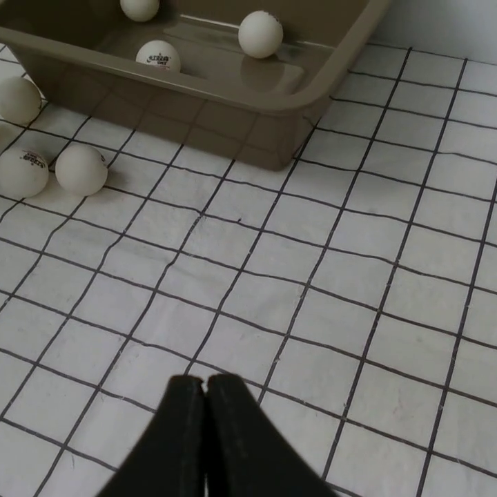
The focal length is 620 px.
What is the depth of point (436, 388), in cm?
37.2
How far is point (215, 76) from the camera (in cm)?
58.8
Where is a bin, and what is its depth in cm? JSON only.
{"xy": [239, 108], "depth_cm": 44.7}
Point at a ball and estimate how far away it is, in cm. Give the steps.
Pixel: (260, 33)
Endpoints: (238, 34), (282, 34)
Span in pixels = 282 - 238 = 44 px
Actual span ~ 4.0 cm
Distance = focal length * actual span / span in pixels = 620 * 4.0 / 44 = 56.4 cm
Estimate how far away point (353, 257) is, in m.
0.441
